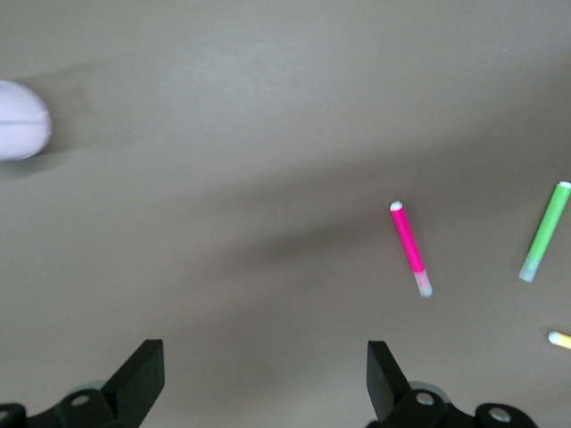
Question: what correction lines the end effector up with the pink marker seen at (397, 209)? horizontal and vertical
Tell me briefly.
Answer: Slide 14.2 centimeters to the right and 4.9 centimeters up.

Question: Is the gripper going to be short of the pink marker even after moving 10 centimeters in the direction it points? Reply YES or NO.
Answer: YES

